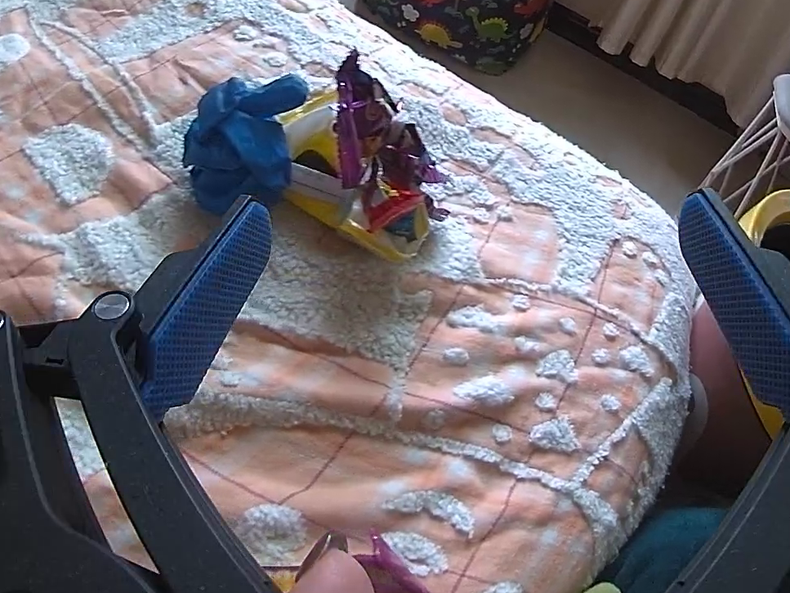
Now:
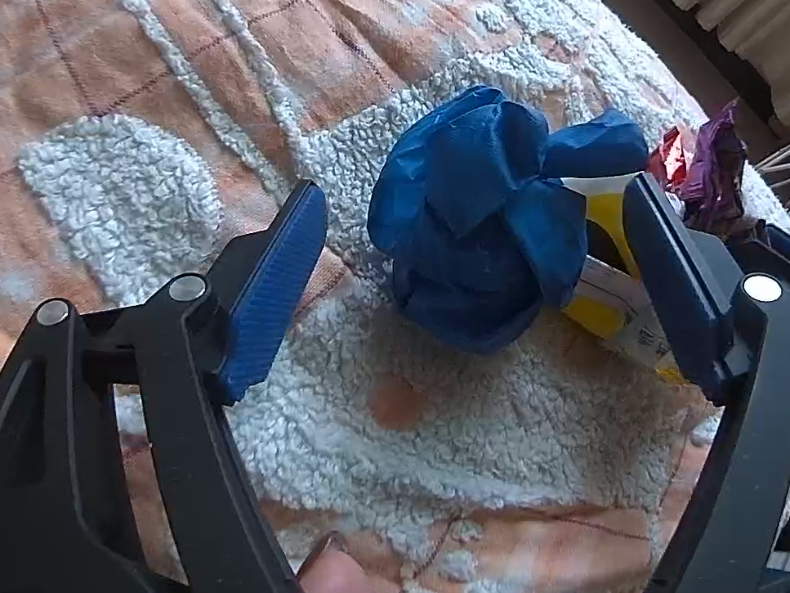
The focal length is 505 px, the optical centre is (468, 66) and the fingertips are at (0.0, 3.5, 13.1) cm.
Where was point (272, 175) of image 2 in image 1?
[140, 143]
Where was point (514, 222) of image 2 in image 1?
[227, 130]
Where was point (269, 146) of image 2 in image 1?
[139, 130]
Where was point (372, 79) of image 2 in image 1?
[194, 97]
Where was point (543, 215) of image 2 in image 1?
[247, 129]
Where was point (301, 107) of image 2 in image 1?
[156, 112]
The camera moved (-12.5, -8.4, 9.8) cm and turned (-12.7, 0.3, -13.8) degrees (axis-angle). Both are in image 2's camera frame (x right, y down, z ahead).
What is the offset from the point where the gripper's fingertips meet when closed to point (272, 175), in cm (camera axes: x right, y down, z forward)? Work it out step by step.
In image 1: (140, 143)
Lens distortion: noticeable, but triangulation still works here
Corrected for the turn = (140, 143) rotated by (12.7, -0.3, 13.8) degrees = (138, -50)
Shift in y = -50 - 175 = -225 px
Pixels from centre = -50 - 66 = -116 px
Depth = (focal length * move down - pixels from centre * move ahead) / shift = (505 * (-8.4) - (-116) * 9.8) / (-225) = (-4242 - (-1136.8)) / (-225) = -3105.2 / (-225) = 13.8 cm
Right of the camera ~ -5.8 cm
Down from the camera ~ 3.2 cm
From the fingertips = (right, down, depth) - fingertips = (-5.8, 3.2, 13.8) - (0.0, 3.5, 13.1) = (-5.8, -0.3, 0.7) cm
Is that point where the fingertips would close? no
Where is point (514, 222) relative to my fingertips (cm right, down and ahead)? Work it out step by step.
In image 1: (227, 130)
Lens distortion: too large to triangulate
Depth by eye ~ 11.6 cm
Right of the camera = (x - centre x) * depth / focal length = (514 - 468) * 11.6 / 505 = 1.1 cm
Down from the camera = (y - centre y) * depth / focal length = (222 - 66) * 11.6 / 505 = 3.6 cm
From the fingertips = (right, down, depth) - fingertips = (1.1, 3.6, 11.6) - (0.0, 3.5, 13.1) = (1.1, 0.1, -1.5) cm
Is that point where the fingertips would close? yes
